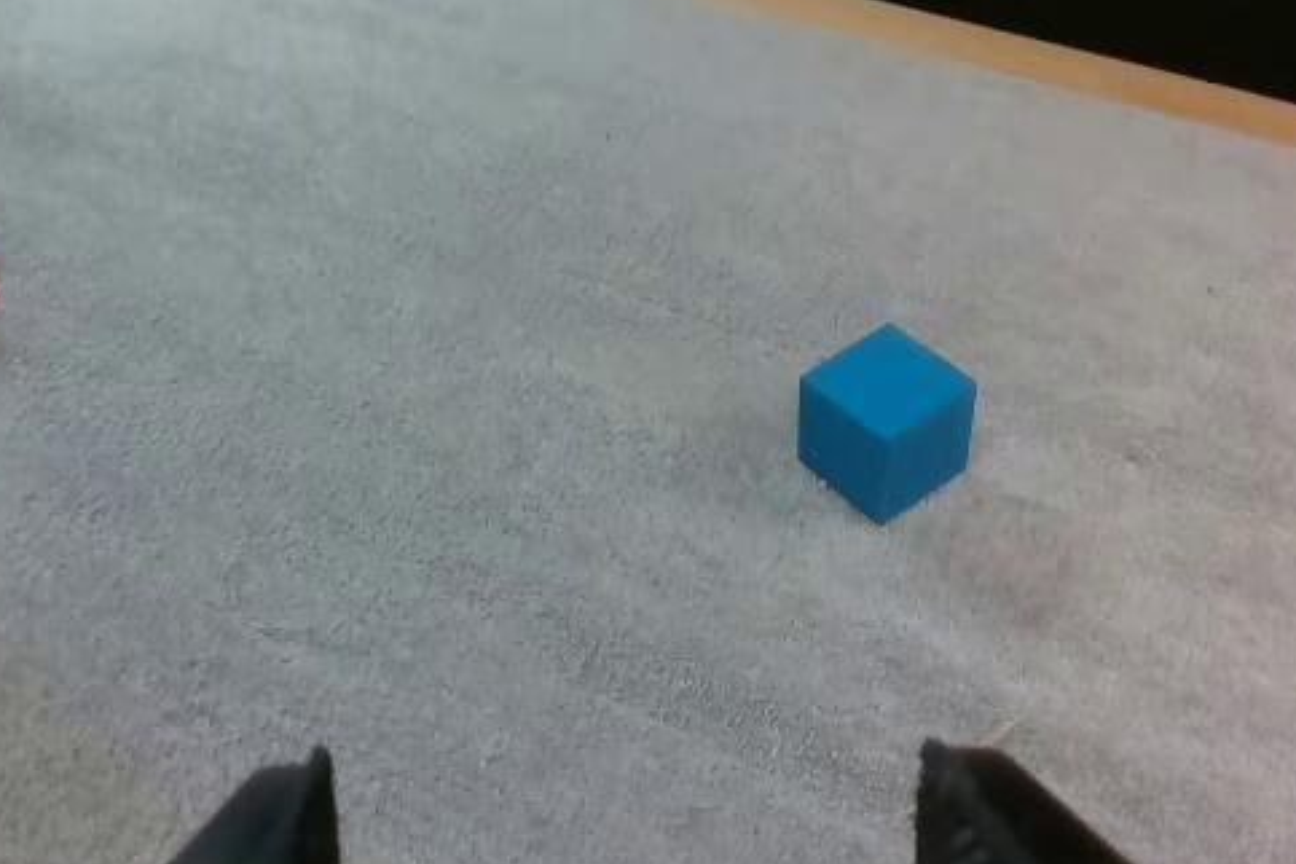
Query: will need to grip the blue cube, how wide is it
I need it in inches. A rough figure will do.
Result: 2 inches
